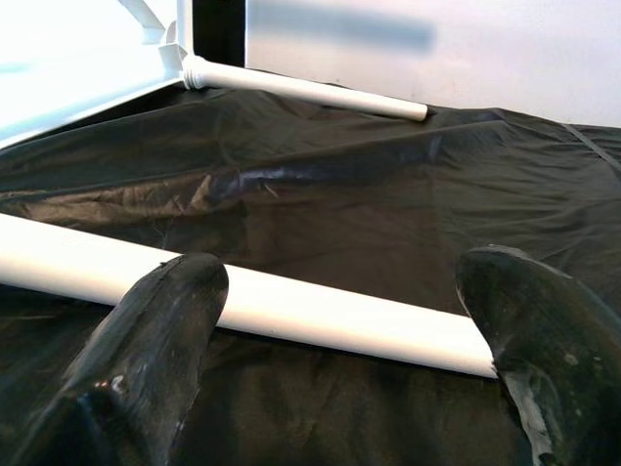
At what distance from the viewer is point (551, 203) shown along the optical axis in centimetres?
33.5

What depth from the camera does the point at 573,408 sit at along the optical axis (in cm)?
6.3

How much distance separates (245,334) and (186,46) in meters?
0.488

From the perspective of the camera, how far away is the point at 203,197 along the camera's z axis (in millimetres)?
289

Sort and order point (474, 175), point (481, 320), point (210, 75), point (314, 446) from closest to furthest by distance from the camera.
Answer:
point (481, 320) < point (314, 446) < point (474, 175) < point (210, 75)

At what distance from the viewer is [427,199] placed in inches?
12.63

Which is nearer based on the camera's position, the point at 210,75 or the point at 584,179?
the point at 584,179

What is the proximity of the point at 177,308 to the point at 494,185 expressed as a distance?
352mm

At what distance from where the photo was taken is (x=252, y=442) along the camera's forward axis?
0.462 feet

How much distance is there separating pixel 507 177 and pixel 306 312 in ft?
0.979

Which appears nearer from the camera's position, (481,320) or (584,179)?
(481,320)

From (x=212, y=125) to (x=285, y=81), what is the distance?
0.156 meters

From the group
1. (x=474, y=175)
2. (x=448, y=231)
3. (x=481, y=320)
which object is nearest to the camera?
(x=481, y=320)

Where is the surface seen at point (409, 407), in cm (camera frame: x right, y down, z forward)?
(4.0, 7.0, 15.9)

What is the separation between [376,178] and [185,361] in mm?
297

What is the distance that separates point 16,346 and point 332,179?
24.3 centimetres

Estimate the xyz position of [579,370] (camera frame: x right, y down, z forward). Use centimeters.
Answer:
(4.2, 2.1, 6.1)

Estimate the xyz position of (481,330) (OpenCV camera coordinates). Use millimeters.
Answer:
(40, 23, 91)

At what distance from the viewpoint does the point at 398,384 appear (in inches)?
6.59

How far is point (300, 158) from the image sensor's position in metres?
0.351

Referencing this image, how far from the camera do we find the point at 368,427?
14.9cm

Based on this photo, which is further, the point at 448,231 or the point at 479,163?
the point at 479,163

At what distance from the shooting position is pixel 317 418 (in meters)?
0.150
